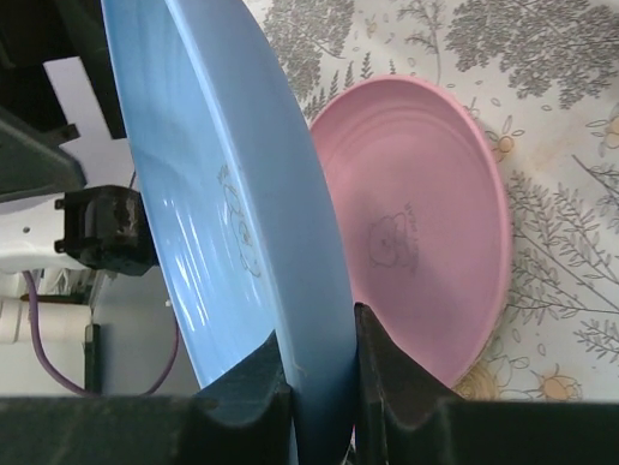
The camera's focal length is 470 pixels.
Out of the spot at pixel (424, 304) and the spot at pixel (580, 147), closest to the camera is the spot at pixel (580, 147).
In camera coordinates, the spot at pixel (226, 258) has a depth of 0.22 m.
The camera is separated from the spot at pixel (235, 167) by 0.08 m.
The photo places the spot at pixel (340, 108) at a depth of 0.32 m.
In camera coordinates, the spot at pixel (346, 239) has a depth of 0.33 m.
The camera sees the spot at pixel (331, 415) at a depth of 0.09 m.
